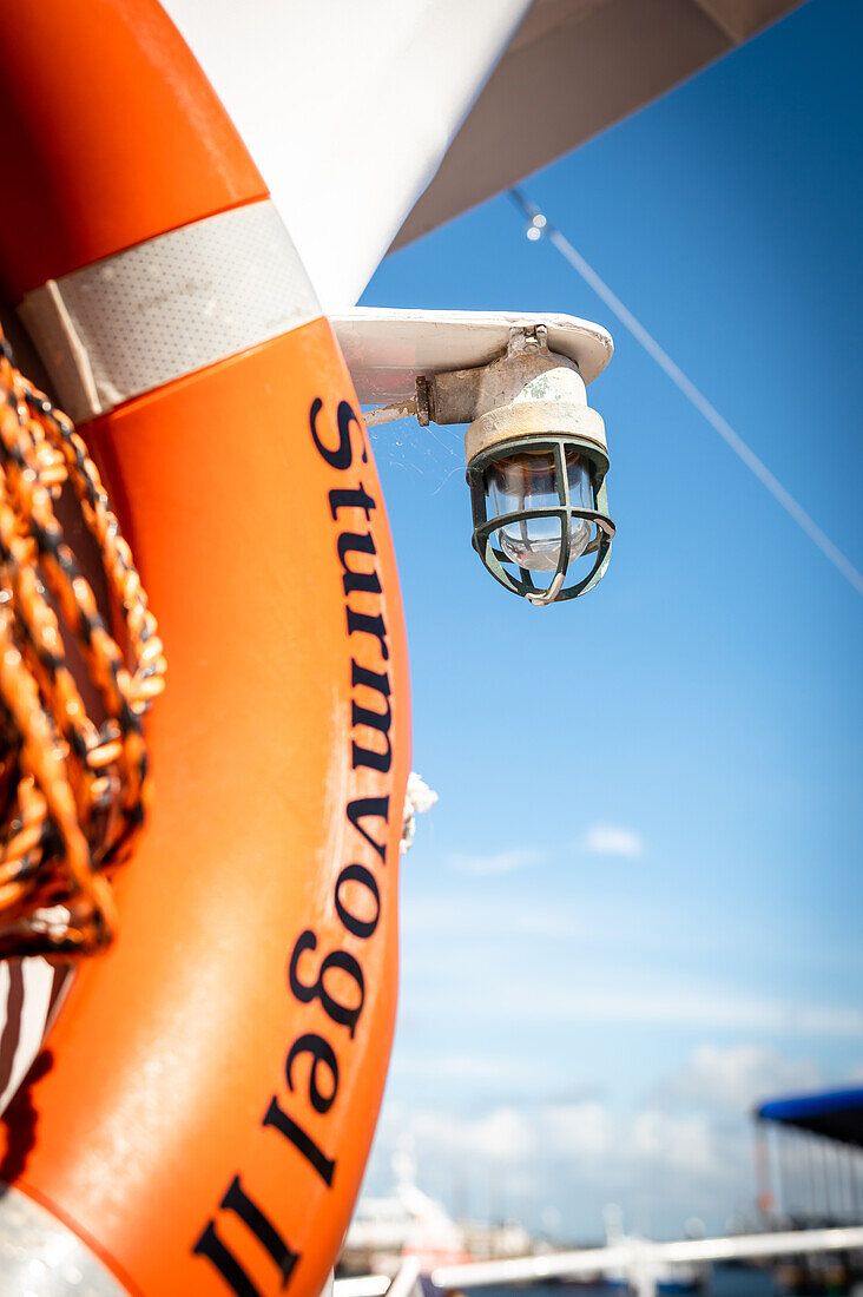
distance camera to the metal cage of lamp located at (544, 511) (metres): 1.6
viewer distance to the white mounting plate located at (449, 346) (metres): 1.7
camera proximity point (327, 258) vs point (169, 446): point (169, 446)
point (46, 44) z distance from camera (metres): 1.3
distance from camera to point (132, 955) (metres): 1.2
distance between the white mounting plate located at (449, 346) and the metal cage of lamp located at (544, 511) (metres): 0.2
